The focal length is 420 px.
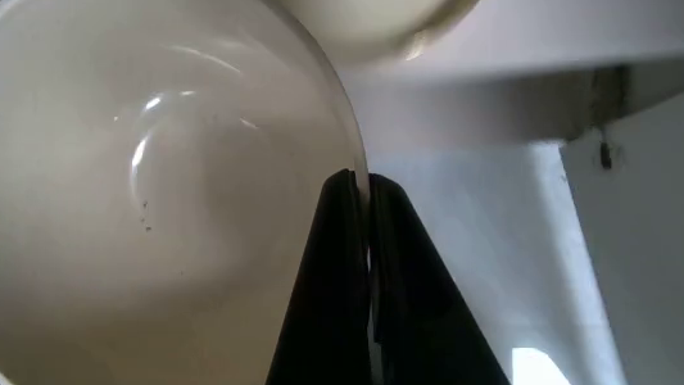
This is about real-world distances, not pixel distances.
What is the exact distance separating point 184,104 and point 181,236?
2.05 inches

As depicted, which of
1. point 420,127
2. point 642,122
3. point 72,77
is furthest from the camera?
point 420,127

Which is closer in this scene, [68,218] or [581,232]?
[68,218]

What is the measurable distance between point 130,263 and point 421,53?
16.1 cm

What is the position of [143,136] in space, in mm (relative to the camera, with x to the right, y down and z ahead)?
(-77, -22, 160)

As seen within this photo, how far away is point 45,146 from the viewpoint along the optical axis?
14.3 cm

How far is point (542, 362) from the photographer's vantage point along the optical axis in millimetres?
593

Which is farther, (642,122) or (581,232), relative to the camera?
(581,232)

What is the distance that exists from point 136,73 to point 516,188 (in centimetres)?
54.7

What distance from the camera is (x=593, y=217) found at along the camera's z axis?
504 mm

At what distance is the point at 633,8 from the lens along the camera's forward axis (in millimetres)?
192

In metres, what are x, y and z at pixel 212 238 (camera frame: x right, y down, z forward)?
(-0.052, 0.018, 0.168)

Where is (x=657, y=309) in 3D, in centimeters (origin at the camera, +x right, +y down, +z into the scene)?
(29.8, 11.1, 40.2)

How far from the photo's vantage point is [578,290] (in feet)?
1.909

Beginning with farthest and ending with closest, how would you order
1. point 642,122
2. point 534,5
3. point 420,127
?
1. point 420,127
2. point 642,122
3. point 534,5

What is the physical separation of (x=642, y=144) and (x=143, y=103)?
1.296 feet

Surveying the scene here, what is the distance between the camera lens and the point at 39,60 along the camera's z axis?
0.129 m

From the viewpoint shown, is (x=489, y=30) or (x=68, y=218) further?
(x=489, y=30)

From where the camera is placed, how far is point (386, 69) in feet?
0.702

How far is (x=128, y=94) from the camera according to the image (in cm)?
15.2

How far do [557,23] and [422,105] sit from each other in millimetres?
287

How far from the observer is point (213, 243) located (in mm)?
168

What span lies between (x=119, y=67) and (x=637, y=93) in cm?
39.8
